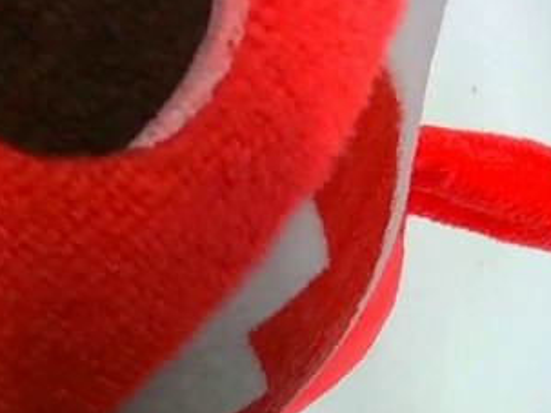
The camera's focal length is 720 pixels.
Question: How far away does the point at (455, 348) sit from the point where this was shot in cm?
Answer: about 38.2 centimetres

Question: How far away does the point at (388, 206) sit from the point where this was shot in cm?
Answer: about 7.0 centimetres

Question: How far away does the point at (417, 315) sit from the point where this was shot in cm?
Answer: about 37.7 centimetres

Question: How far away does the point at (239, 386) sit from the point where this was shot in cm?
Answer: about 6.5 centimetres

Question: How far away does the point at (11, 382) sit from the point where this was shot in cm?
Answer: about 5.8 centimetres

